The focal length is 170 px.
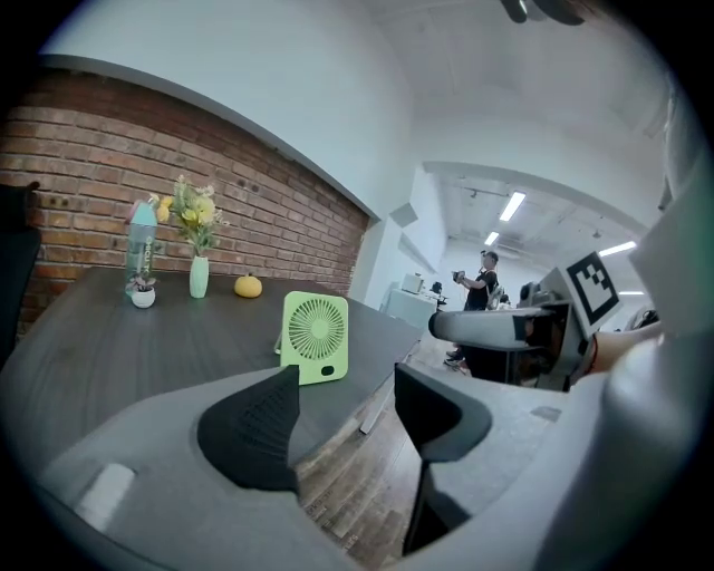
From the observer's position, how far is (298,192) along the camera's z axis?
88.2 centimetres

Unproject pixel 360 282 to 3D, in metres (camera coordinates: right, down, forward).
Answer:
(0.056, -0.006, 1.588)

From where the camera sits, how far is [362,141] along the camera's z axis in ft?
3.132

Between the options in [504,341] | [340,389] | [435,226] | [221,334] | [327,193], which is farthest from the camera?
[435,226]

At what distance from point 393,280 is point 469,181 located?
2464 mm

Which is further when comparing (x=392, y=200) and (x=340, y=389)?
(x=392, y=200)

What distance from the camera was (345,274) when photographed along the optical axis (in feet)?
4.997

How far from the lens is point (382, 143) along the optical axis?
112.9 cm

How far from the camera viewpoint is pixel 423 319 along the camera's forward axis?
209.7 centimetres

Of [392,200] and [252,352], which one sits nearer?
[252,352]

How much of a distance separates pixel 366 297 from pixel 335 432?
140.6cm

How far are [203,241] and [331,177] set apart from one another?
0.771 metres

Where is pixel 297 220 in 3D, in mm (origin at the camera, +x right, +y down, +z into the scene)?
(-345, -379, 945)

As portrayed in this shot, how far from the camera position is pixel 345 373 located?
0.311 m

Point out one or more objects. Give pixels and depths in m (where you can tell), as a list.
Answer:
- fan (315, 336): 0.291 m
- person (481, 288)

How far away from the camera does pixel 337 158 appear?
2.809 feet

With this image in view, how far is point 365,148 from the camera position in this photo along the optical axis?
1006 mm

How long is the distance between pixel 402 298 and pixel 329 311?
205.2 cm
